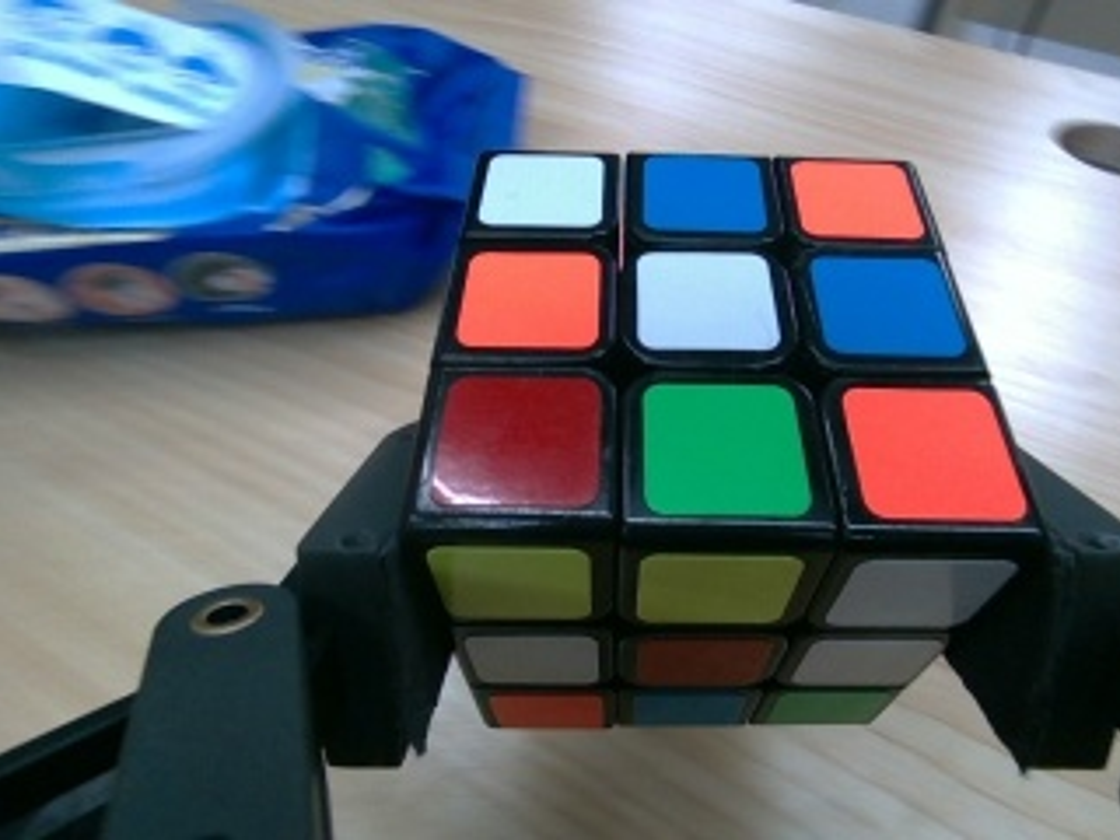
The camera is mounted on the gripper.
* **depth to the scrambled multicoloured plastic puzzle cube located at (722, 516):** 6.8 centimeters
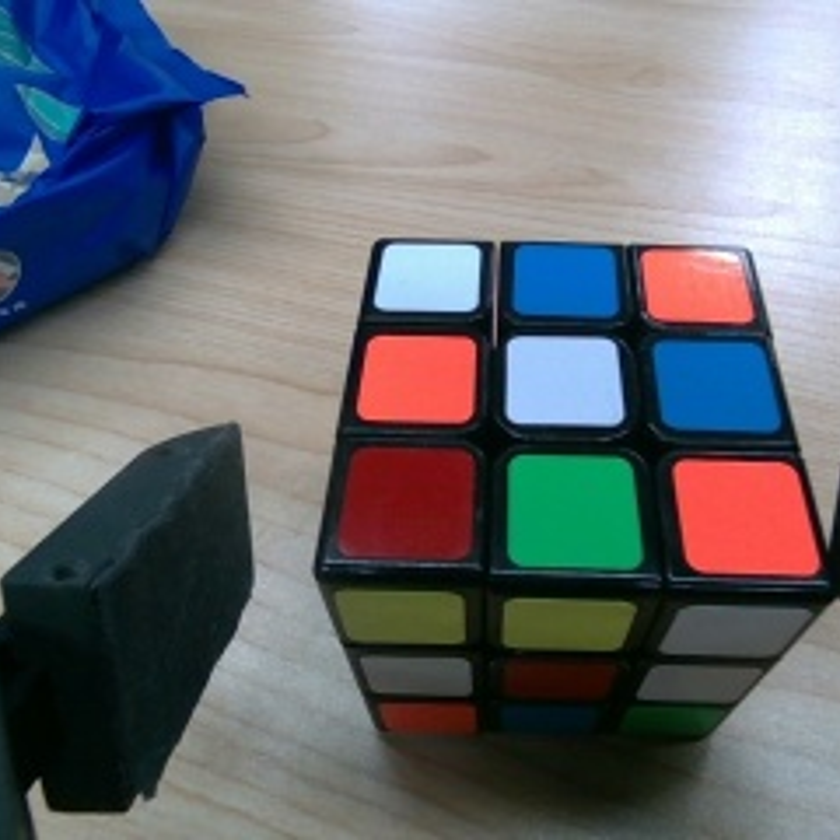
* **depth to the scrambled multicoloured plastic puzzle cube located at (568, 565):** 7.1 centimeters
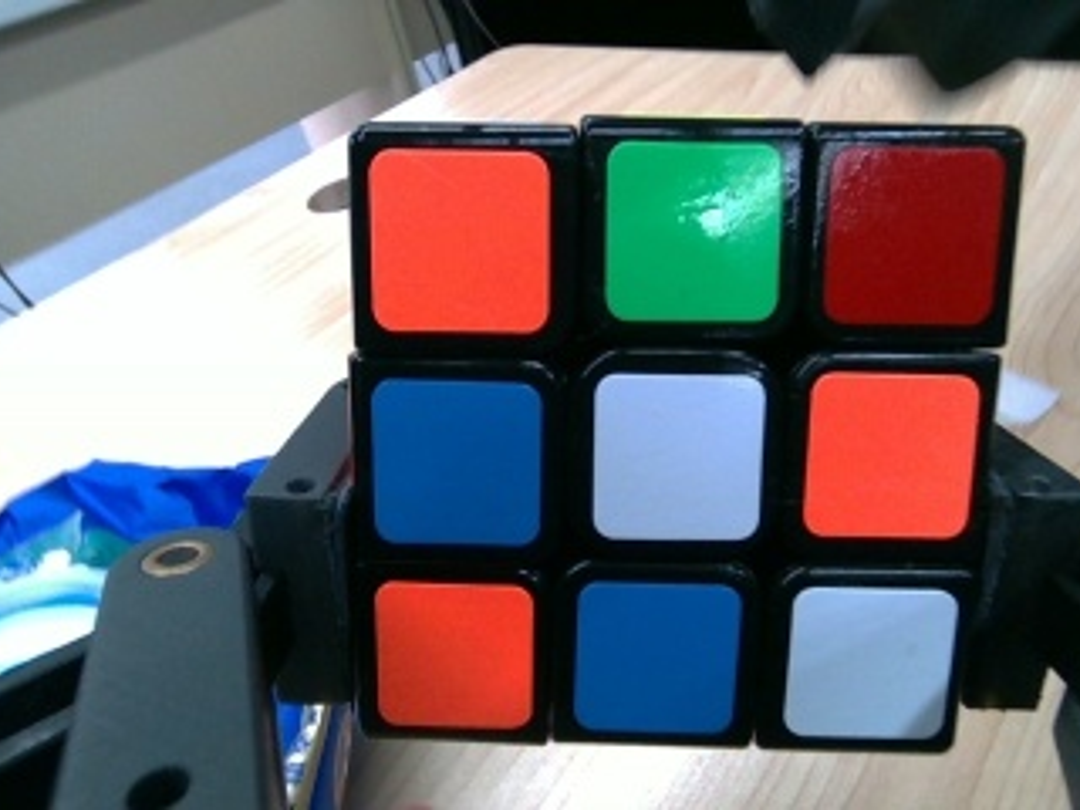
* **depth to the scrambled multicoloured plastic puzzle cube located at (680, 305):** 6.9 centimeters
